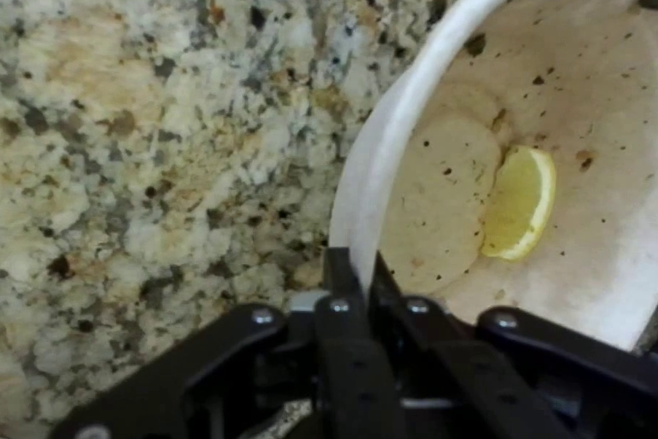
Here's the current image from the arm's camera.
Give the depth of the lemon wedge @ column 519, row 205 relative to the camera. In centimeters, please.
Looks like 24.7 cm.
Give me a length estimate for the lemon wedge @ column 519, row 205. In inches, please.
2.1 in or so.
